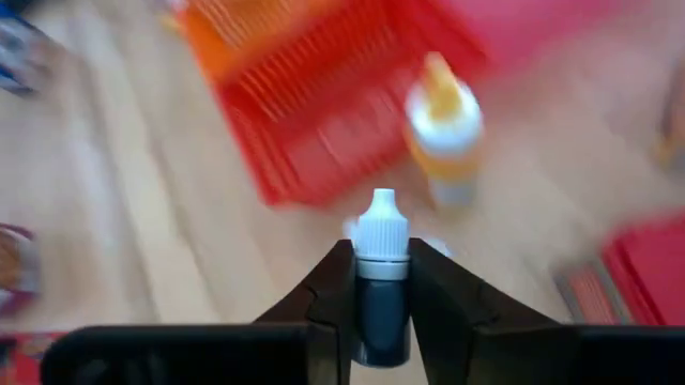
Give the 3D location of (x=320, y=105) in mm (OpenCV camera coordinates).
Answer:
(-20, -72, 280)

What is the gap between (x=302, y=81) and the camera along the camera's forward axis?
269 millimetres

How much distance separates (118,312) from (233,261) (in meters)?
0.108

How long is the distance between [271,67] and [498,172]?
173mm

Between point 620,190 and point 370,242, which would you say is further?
point 620,190

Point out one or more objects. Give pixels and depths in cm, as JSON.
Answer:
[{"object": "tiny bottle", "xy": [380, 266], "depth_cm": 9.5}, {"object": "yellow-capped bottle", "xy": [442, 126], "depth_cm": 13.9}]

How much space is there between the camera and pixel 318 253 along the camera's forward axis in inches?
9.48

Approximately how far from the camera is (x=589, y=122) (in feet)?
0.711

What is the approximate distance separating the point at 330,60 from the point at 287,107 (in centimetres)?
5.0

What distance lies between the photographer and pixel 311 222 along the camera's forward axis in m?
0.251

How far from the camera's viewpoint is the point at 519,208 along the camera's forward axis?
0.212 metres

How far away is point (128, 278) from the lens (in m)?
0.282

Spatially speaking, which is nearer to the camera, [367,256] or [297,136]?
[367,256]

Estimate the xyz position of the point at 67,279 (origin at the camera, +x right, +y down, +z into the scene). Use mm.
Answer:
(-244, 74, 301)

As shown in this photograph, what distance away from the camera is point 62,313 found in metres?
0.290

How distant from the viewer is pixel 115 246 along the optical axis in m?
0.298

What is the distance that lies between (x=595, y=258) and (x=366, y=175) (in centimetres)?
14.3

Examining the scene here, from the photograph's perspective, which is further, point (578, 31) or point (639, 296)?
point (578, 31)
